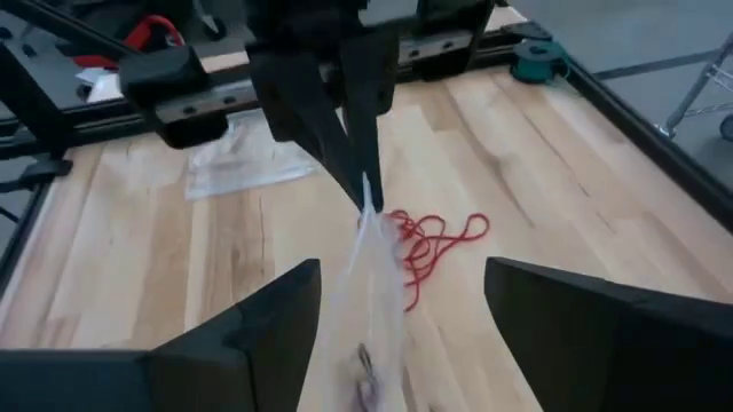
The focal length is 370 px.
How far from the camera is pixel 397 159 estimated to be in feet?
1.510

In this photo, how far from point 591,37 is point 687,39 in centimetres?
48.0

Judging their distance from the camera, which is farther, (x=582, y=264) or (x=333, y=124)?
(x=582, y=264)

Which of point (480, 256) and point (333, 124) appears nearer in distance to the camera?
point (333, 124)

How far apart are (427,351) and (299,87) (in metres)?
0.242

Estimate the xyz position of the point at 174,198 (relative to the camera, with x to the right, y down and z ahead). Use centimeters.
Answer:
(-23.1, -1.2, 44.1)

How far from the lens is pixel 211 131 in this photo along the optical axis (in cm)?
21.1

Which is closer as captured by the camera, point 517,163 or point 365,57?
point 365,57

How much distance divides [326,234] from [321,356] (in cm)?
12.8

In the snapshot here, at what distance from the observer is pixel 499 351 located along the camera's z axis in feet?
1.012

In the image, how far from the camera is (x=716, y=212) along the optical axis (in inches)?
14.93

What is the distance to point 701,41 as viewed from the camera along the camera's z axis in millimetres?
1968

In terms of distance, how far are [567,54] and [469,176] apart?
0.912 ft

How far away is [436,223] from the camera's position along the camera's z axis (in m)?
0.396

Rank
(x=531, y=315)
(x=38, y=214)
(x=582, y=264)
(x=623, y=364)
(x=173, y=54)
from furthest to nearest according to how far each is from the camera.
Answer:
(x=38, y=214), (x=582, y=264), (x=173, y=54), (x=531, y=315), (x=623, y=364)

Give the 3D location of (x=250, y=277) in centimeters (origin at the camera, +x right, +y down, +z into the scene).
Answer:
(-11.7, 6.9, 36.7)

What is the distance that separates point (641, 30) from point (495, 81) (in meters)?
2.221

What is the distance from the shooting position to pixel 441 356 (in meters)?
0.309

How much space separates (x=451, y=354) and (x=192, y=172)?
371mm

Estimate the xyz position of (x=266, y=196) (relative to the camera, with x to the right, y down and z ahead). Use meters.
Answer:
(-0.119, -0.014, 0.435)

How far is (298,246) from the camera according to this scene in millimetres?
386

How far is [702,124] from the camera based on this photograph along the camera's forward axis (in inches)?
57.43

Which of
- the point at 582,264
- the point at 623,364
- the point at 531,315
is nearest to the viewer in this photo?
the point at 623,364
